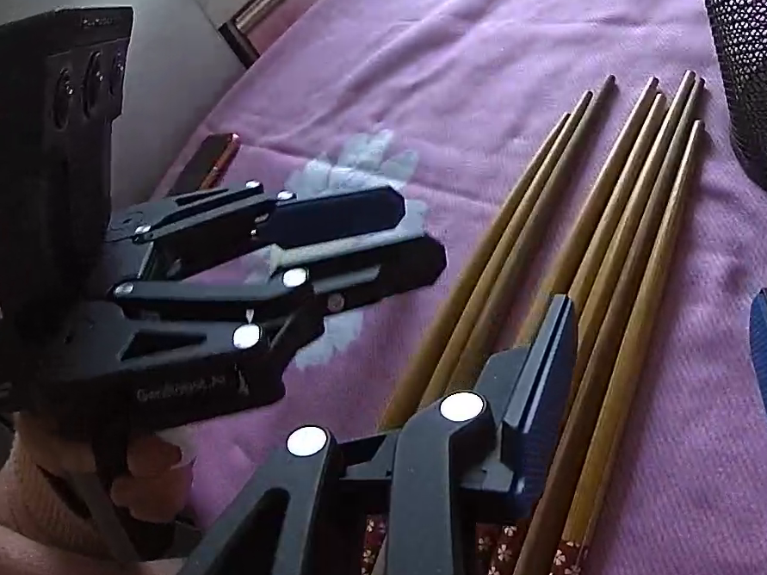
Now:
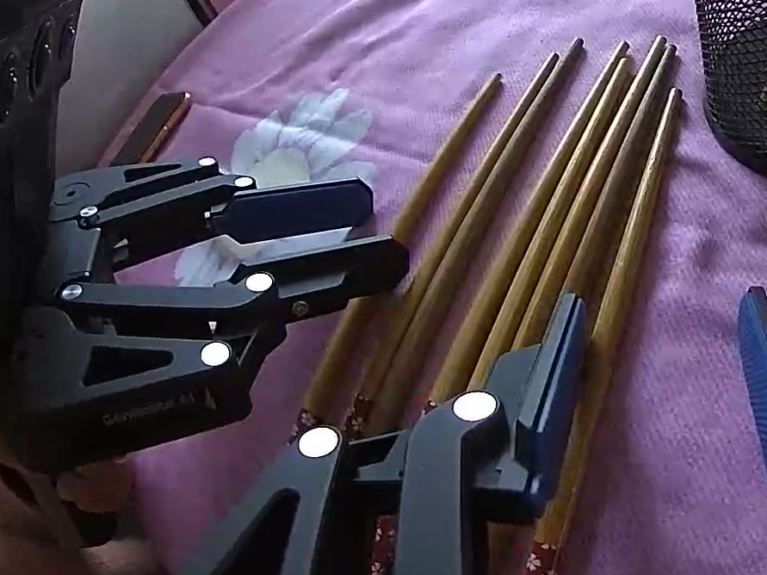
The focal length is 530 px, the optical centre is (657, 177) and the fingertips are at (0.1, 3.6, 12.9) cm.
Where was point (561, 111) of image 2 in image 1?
[597, 147]
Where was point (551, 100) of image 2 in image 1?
[587, 136]
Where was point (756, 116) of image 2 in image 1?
out of view
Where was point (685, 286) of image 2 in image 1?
[715, 309]
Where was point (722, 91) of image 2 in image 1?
[745, 122]
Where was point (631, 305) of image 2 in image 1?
[656, 324]
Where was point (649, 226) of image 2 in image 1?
[673, 251]
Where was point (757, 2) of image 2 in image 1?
out of view
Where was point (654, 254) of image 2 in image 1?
[683, 279]
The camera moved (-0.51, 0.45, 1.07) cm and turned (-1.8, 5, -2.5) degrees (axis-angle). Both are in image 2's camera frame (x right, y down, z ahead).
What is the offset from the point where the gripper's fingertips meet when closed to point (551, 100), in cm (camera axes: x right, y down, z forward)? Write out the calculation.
Match in image 1: (587, 136)
Lens distortion: too large to triangulate
Depth ~ 18.8 cm
Right of the camera ~ -3.9 cm
Down from the camera ~ -2.8 cm
Offset = (right, down, depth) - fingertips = (-3.9, -2.8, 18.8) - (0.1, 3.6, 12.9) = (-4.0, -6.4, 5.9) cm
Would the fingertips close on that exact spot? no
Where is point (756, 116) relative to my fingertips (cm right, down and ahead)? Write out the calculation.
Match in image 1: out of view, so can't triangulate
Depth ~ 14.1 cm
Right of the camera = (x - centre x) * depth / focal length = (756 - 657) * 14.1 / 530 = 2.6 cm
Down from the camera = (y - centre y) * depth / focal length = (116 - 177) * 14.1 / 530 = -1.6 cm
Offset = (right, down, depth) - fingertips = (2.6, -1.6, 14.1) - (0.1, 3.6, 12.9) = (2.5, -5.2, 1.2) cm
Would the fingertips close on that exact spot? no
